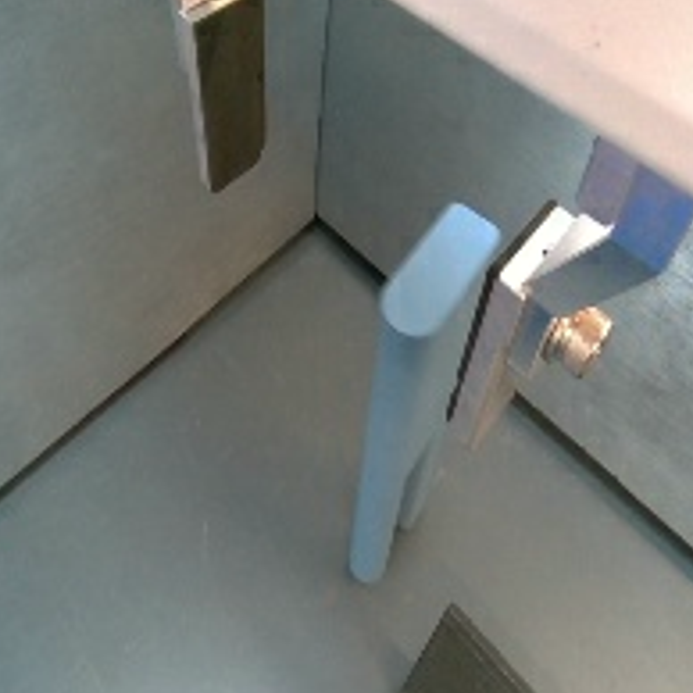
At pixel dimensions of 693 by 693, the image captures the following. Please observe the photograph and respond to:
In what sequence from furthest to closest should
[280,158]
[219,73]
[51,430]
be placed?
[280,158], [51,430], [219,73]

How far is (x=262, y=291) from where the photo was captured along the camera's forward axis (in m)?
0.386

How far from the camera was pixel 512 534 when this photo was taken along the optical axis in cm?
31.0

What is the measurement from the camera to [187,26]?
122 mm

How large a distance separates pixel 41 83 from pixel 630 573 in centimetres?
38.0

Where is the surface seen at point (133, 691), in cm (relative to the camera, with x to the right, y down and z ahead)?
(-10.2, 12.4, 25.5)

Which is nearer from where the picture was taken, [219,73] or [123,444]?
[219,73]

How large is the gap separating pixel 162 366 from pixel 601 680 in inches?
10.91

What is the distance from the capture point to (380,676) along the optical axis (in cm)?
26.7

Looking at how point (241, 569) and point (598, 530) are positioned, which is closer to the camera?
point (241, 569)

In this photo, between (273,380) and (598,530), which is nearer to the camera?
(598,530)

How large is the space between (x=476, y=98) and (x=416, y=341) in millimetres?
234

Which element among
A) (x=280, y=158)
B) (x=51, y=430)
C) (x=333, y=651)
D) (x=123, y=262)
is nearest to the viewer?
(x=333, y=651)

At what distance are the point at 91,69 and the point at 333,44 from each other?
0.571 ft

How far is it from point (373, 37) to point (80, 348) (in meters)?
0.254

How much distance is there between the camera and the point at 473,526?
12.20 inches

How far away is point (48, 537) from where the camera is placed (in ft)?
0.949

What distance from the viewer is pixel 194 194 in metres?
0.359

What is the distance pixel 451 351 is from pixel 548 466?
6.17 inches

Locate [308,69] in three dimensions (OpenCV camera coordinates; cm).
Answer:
(-2.8, -15.0, 40.9)

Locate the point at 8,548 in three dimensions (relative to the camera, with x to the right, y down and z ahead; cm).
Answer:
(-18.3, 8.2, 28.4)

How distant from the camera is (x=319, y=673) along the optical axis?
266 millimetres

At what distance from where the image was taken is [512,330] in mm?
116
